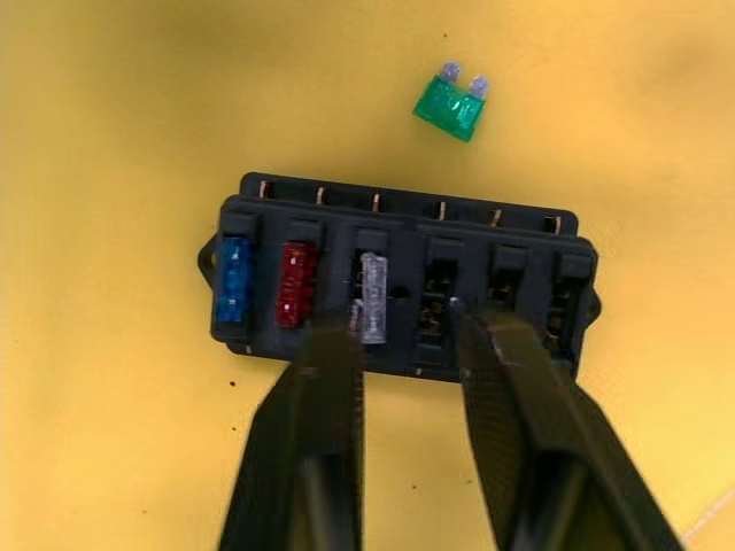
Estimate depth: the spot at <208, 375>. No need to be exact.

Its depth is about 13 cm.

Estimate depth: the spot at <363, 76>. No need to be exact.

Its depth is about 13 cm.

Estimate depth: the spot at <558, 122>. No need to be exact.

Its depth is about 13 cm.

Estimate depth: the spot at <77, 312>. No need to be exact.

Its depth is about 13 cm.

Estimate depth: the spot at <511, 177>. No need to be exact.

Its depth is about 13 cm.

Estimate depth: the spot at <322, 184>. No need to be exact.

Its depth is about 12 cm.

